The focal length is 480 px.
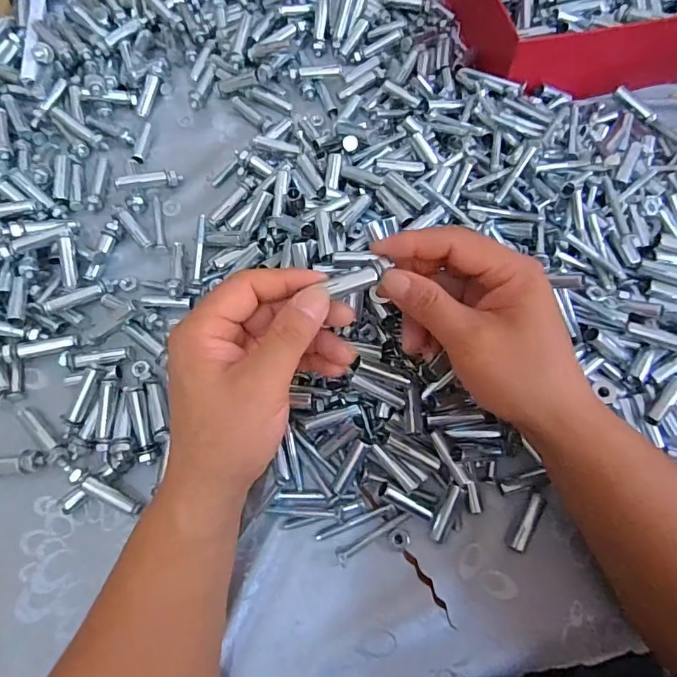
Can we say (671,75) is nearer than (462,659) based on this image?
No

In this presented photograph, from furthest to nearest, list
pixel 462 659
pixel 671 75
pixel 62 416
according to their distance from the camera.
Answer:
pixel 671 75
pixel 62 416
pixel 462 659

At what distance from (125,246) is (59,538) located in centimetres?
22.2

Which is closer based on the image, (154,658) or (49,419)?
(154,658)

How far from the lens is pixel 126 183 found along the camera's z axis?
400 mm

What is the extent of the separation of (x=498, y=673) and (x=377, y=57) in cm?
50.3

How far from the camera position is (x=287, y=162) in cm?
38.7

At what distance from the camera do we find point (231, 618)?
0.311 metres

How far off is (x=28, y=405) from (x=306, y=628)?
252mm

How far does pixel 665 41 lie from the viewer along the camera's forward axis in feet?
1.300

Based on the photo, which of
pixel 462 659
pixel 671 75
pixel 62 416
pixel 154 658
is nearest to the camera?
pixel 154 658

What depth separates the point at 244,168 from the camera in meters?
0.407

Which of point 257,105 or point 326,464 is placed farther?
point 257,105

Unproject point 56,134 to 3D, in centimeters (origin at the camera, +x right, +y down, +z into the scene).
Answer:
(-26.1, -19.0, 43.6)

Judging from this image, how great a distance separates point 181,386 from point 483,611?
23.7 centimetres

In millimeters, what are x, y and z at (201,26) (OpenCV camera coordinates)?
(-137, -313, 463)

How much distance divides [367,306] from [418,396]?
0.071 m

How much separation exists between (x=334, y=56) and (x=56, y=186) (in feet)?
0.934

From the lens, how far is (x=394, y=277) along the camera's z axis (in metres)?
0.267

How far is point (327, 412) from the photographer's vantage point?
13.31 inches

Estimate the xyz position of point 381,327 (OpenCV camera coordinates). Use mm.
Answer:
(30, -8, 325)

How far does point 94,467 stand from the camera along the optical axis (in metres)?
0.338

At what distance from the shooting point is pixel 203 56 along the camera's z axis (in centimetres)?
45.7
